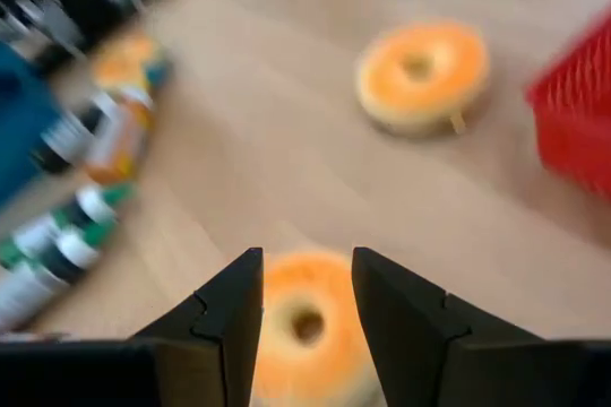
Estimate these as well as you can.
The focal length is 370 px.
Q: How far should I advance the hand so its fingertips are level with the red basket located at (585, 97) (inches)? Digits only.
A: 3.6
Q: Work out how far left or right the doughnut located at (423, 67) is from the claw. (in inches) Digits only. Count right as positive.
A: 3.3
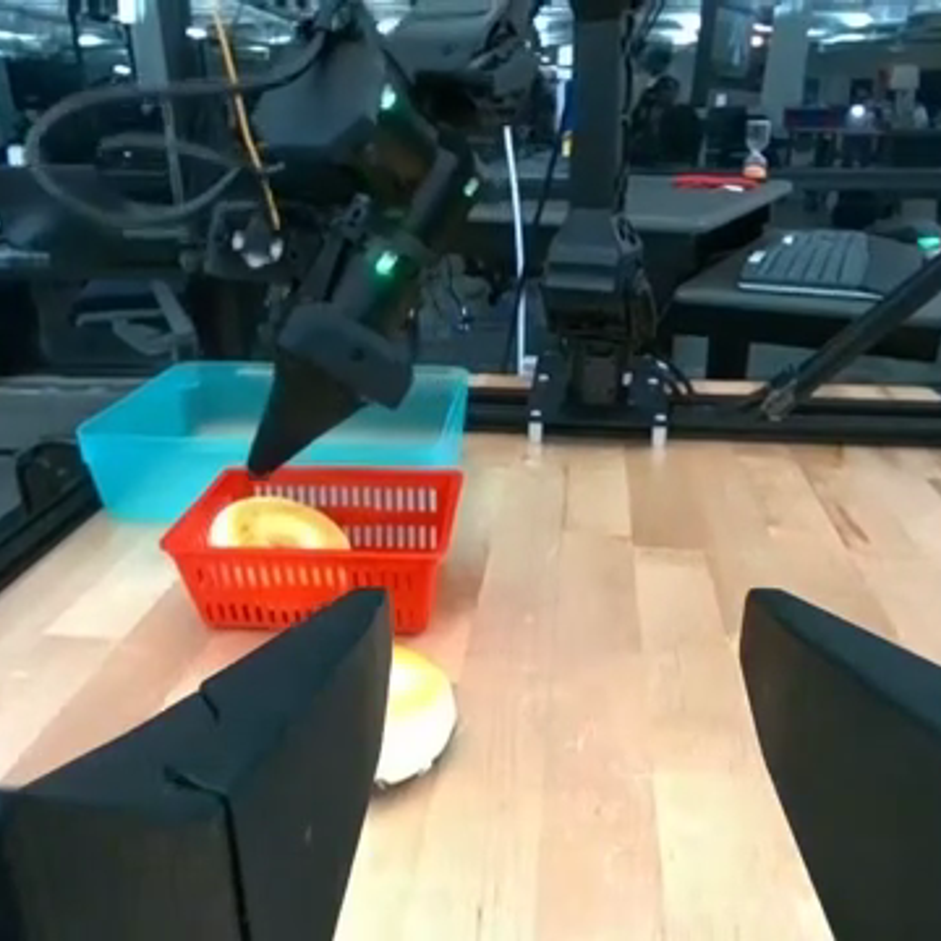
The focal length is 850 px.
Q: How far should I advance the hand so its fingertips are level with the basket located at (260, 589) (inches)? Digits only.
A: 12.6
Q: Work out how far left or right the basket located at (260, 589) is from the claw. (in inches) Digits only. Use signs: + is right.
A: -5.4
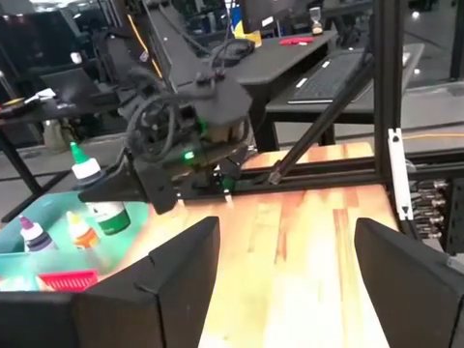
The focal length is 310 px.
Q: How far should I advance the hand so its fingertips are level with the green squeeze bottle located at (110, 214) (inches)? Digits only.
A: 12.3
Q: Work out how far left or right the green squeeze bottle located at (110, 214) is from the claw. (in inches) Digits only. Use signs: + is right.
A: -8.9
